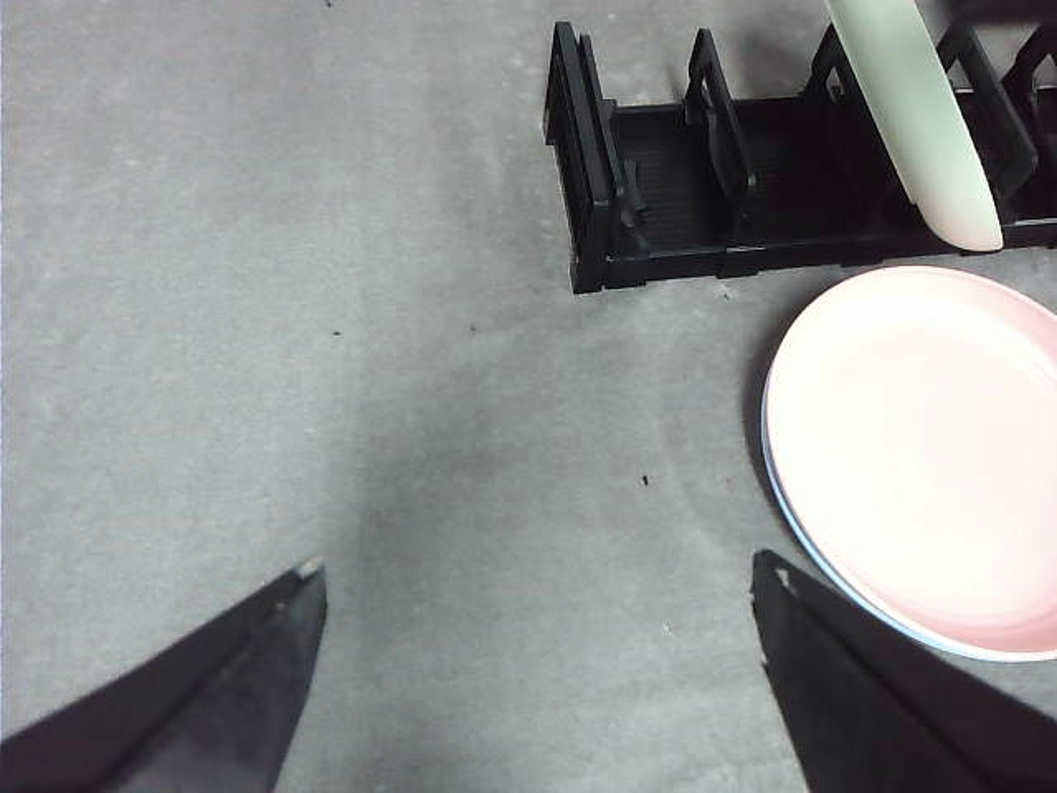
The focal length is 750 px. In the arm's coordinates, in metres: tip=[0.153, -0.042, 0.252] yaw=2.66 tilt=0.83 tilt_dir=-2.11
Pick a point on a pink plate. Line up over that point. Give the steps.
Pink plate: pixel (925, 448)
Going straight down, the gripper lands at: (510, 706)
Error right in the image ≈ 0.214 m
Error up in the image ≈ 0.124 m
Image right, in the arm's axes = (cos(yaw), sin(yaw)) = (cos(2.66), sin(2.66)) = (-0.886, 0.463)
Image up, in the arm's axes = (-sin(yaw), cos(yaw)) = (-0.463, -0.886)
Move = error right × image right + error up × image up = 0.214 × (-0.886, 0.463) + 0.124 × (-0.463, -0.886) = (-0.247, -0.011) m
Goal = tip + move = (0.153, -0.042) + (-0.247, -0.011) = (-0.094, -0.053) m
Distance to move = √((-0.247)² + (-0.011)²) = 0.247 m
Lined up to begin with (within 0.02 m)? 0.247 ≥ 0.02, so no
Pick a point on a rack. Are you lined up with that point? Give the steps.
Rack: pixel (661, 184)
Going straight down, the gripper lands at: (510, 706)
Error right in the image ≈ 0.084 m
Error up in the image ≈ 0.286 m
Image right, in the arm's axes = (cos(yaw), sin(yaw)) = (cos(2.66), sin(2.66)) = (-0.886, 0.463)
Image up, in the arm's axes = (-sin(yaw), cos(yaw)) = (-0.463, -0.886)
Move = error right × image right + error up × image up = 0.084 × (-0.886, 0.463) + 0.286 × (-0.463, -0.886) = (-0.207, -0.215) m
Goal = tip + move = (0.153, -0.042) + (-0.207, -0.215) = (-0.054, -0.257) m
Distance to move = √((-0.207)² + (-0.215)²) = 0.298 m
Lined up (within 0.02 m)? 0.298 ≥ 0.02, so no
